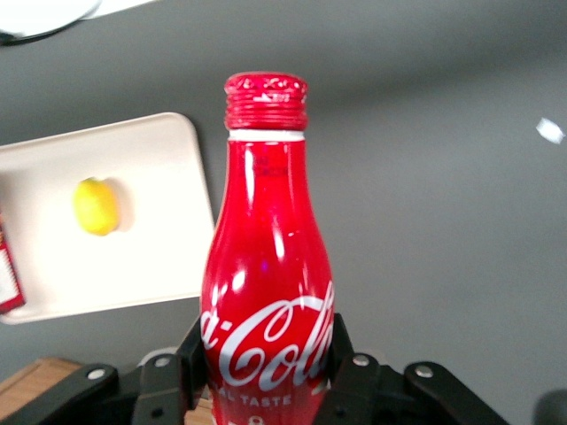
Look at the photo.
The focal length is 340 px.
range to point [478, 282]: 48.3 cm
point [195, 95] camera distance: 47.6 cm
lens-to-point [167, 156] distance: 48.7 cm
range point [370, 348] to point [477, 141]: 33.1 cm
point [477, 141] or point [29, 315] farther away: point [29, 315]
